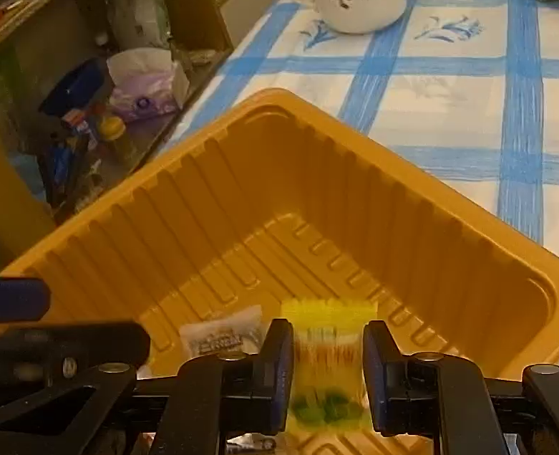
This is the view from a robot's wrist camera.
| the spot at [531, 0] z-depth | 413 mm |
| farther target (the spot at [254, 310], the spot at [28, 199]) | The spot at [28, 199] |
| farther of the spot at [450, 410] and the spot at [428, 323] | The spot at [428, 323] |
